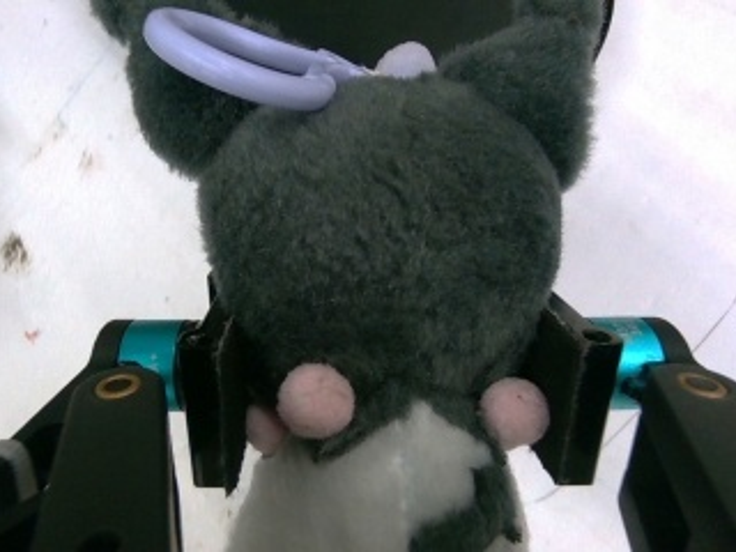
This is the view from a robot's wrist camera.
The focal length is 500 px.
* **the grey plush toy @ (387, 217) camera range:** 5cm
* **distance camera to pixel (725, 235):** 20cm
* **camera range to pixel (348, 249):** 5cm
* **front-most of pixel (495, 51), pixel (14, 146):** pixel (495, 51)
